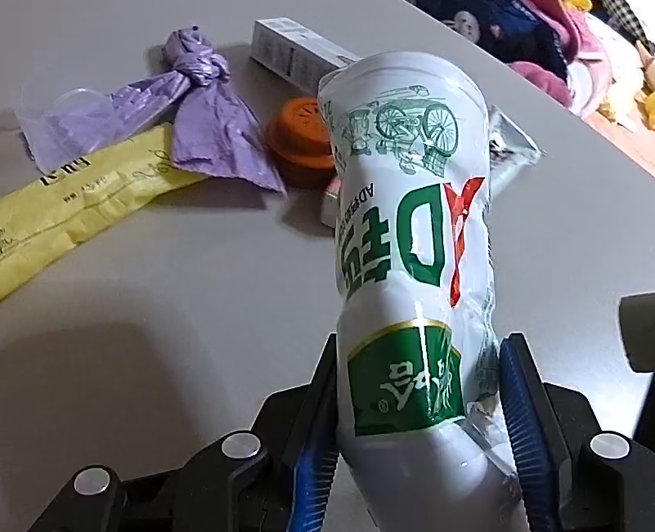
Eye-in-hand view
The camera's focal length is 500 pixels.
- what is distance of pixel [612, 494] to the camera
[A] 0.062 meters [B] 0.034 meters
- A
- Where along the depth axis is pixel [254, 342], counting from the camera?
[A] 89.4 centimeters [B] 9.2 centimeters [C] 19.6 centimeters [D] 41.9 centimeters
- C
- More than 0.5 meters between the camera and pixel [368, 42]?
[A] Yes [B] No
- B
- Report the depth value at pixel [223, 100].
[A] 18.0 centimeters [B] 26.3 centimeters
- B
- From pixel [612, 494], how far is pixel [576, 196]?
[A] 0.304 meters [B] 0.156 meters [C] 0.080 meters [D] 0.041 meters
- A
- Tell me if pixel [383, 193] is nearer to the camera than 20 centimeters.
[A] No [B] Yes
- B
